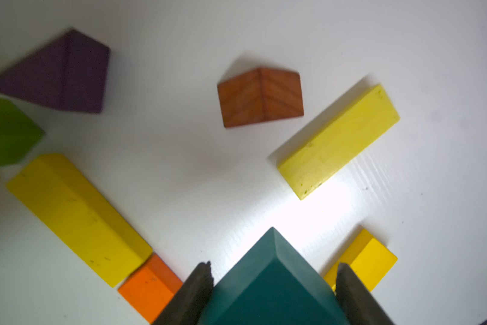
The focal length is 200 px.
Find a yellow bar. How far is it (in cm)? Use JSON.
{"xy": [369, 117], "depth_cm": 13.8}
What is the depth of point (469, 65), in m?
0.152
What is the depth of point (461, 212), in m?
0.172
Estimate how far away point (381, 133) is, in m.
0.140
